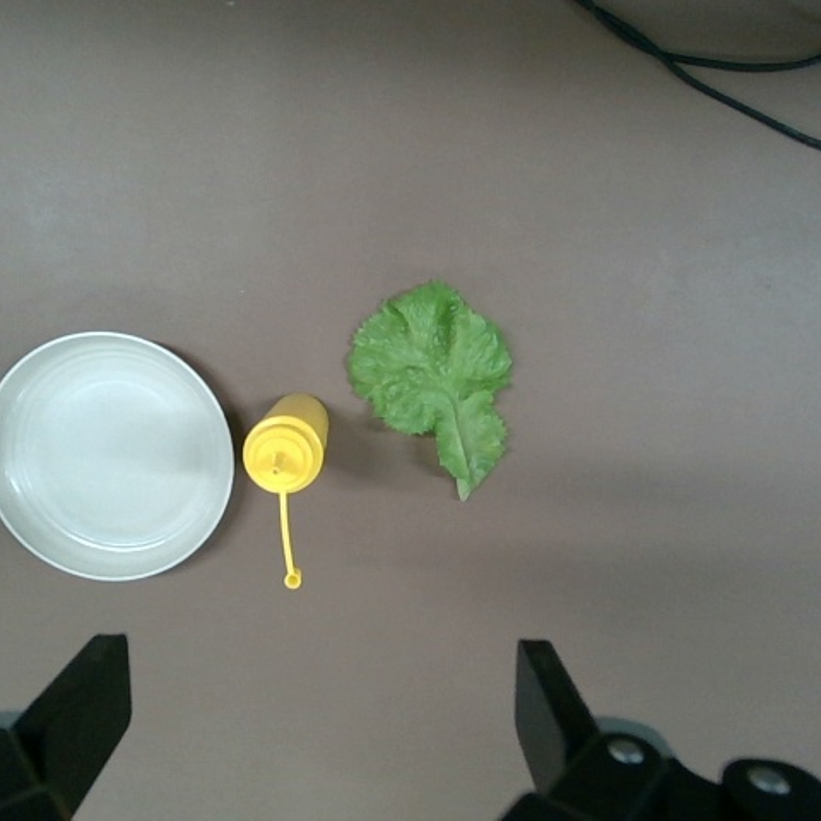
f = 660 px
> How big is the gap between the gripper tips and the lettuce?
~36.6 cm.
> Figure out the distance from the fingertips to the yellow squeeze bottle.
~22.6 cm.
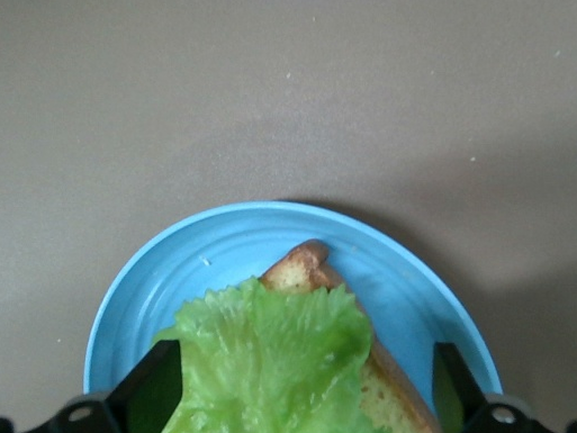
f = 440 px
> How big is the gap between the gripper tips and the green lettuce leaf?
~2.3 cm.
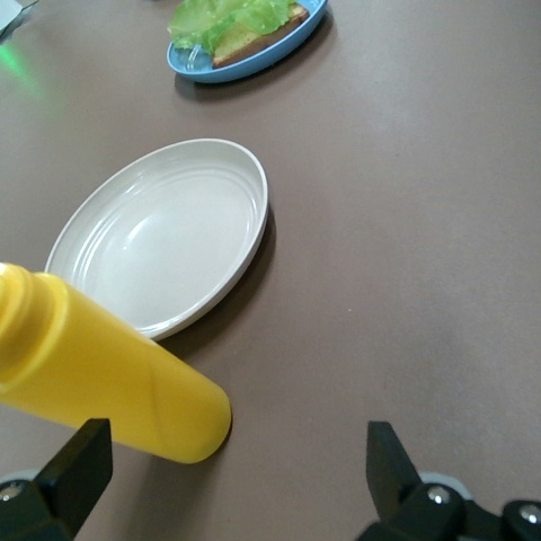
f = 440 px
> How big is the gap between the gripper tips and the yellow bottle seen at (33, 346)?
~7.9 cm.
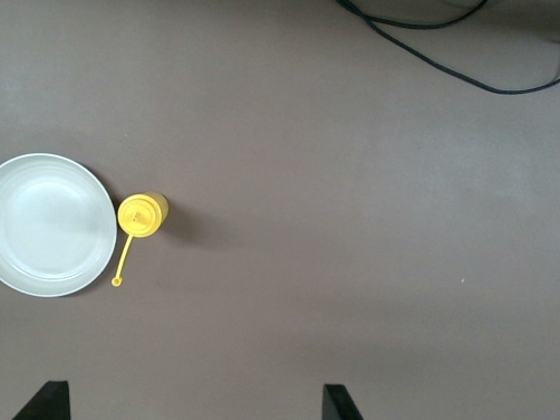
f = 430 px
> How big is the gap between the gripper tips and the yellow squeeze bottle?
~32.2 cm.
